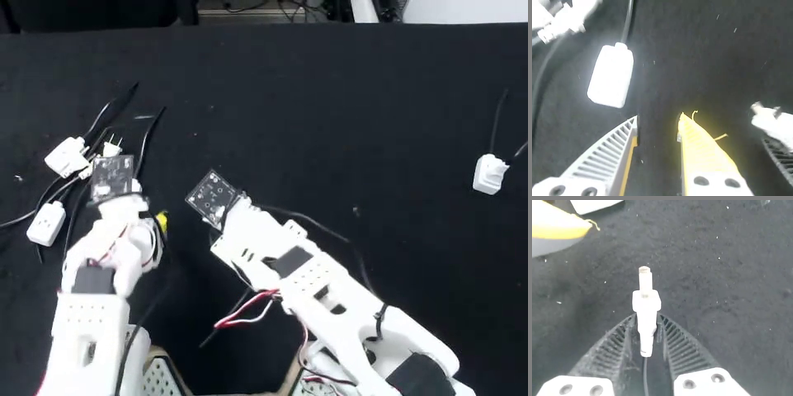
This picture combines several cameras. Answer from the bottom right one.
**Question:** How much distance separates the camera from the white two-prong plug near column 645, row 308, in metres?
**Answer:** The camera is 0.112 metres from the white two-prong plug near column 645, row 308.

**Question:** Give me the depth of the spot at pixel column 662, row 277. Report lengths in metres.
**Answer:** The camera is 0.173 metres from the spot at pixel column 662, row 277.

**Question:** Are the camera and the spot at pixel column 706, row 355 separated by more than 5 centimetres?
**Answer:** Yes

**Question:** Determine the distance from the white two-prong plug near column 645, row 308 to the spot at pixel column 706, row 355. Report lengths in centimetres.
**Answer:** It comes to 4.4 centimetres.

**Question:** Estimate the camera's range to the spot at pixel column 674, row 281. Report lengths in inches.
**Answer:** The depth is 6.9 inches.

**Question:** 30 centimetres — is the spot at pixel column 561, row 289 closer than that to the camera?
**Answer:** Yes

